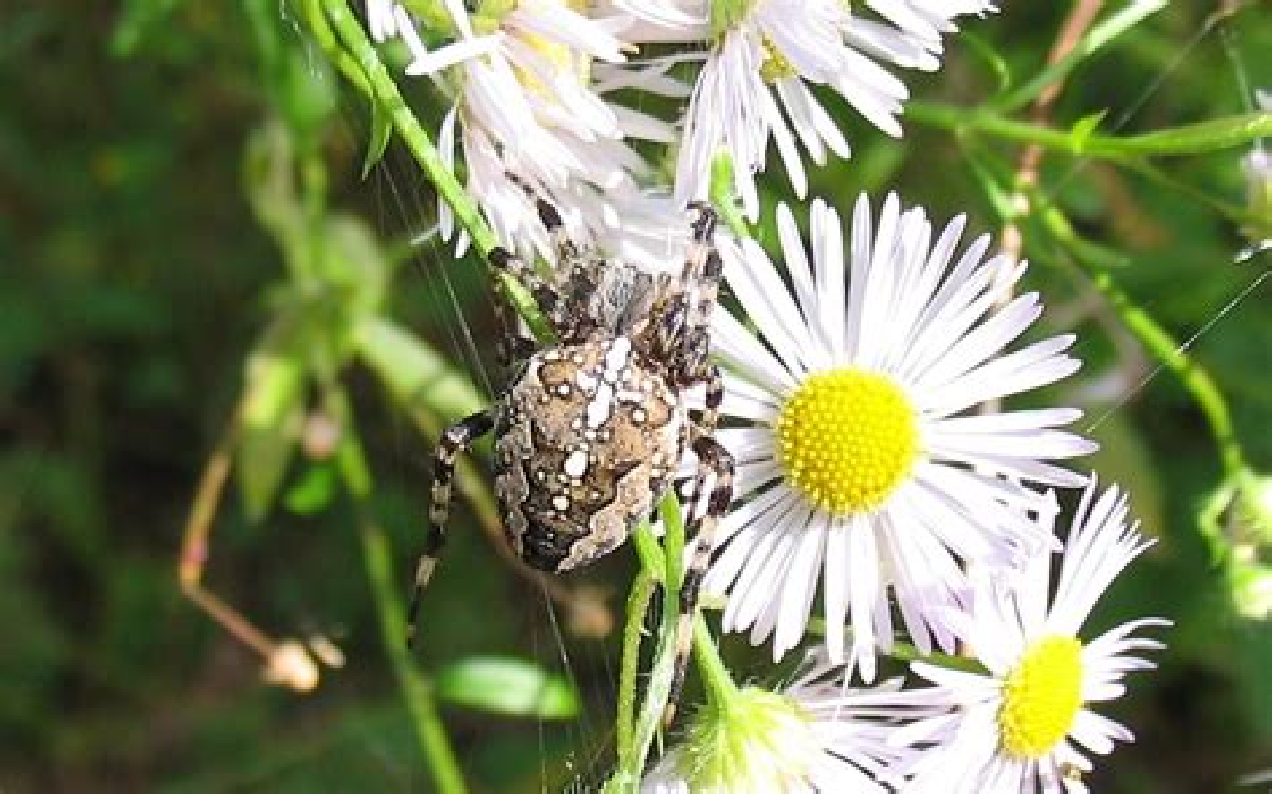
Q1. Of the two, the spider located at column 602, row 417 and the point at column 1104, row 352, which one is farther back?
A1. The point at column 1104, row 352.

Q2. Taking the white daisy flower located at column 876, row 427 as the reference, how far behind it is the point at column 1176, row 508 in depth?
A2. Roughly 6.9 cm.

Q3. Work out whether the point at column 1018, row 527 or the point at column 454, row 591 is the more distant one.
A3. The point at column 454, row 591.

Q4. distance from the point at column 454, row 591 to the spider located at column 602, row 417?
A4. Roughly 8.6 cm.

